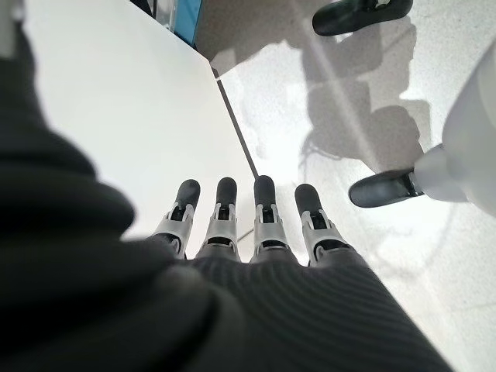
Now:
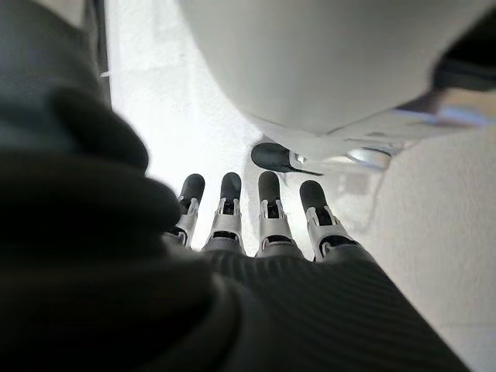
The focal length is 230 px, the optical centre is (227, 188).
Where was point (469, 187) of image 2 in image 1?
out of view
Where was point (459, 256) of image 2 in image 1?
out of view
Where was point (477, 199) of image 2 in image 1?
out of view
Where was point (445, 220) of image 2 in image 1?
out of view
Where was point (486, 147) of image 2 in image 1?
out of view
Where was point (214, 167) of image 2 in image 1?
[340, 187]
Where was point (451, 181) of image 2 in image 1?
out of view
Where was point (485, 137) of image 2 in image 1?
out of view
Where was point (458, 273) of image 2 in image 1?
out of view
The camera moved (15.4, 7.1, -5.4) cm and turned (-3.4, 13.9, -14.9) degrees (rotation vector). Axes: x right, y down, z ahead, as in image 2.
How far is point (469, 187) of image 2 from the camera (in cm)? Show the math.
Same point in image 1: out of view, so can't triangulate
Depth by eye ≈ 48.8 cm
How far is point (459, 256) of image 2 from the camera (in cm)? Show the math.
Same point in image 1: out of view, so can't triangulate
Depth by eye ≈ 49.6 cm
